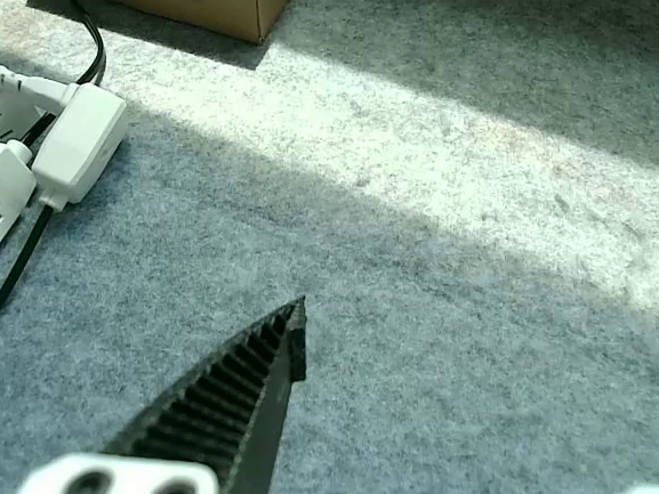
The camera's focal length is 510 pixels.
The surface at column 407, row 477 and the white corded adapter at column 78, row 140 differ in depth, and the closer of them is the surface at column 407, row 477.
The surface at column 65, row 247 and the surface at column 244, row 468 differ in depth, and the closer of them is the surface at column 244, row 468.
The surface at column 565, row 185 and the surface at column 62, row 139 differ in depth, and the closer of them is the surface at column 62, row 139.
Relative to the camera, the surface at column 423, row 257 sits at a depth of 23 centimeters.
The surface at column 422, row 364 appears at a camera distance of 21 centimeters.
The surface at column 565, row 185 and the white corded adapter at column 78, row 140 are 23 centimeters apart.
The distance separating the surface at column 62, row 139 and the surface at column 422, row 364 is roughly 17 centimeters.
